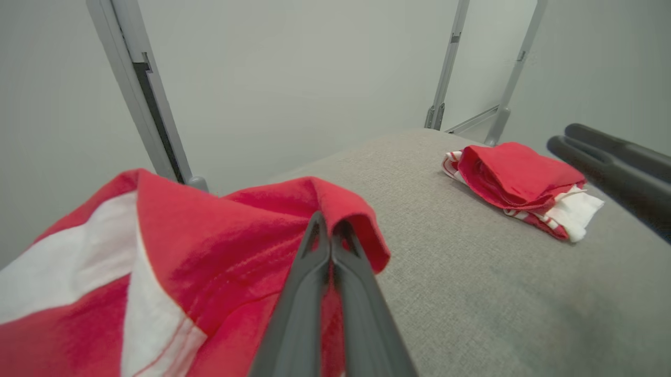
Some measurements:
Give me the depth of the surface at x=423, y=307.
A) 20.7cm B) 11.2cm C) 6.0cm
A)
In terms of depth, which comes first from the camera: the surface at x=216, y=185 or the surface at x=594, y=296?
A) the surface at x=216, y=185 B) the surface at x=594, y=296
B)
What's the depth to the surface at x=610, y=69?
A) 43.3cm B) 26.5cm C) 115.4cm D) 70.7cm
D)
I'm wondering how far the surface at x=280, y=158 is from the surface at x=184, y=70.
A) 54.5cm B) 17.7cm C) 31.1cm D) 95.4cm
C)
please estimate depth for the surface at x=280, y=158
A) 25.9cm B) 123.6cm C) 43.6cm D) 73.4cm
D)
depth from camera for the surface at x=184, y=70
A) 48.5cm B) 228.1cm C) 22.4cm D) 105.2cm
A)
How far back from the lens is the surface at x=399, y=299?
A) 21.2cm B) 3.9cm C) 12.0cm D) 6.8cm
A)
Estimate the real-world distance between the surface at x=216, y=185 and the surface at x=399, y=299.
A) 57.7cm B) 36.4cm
A)
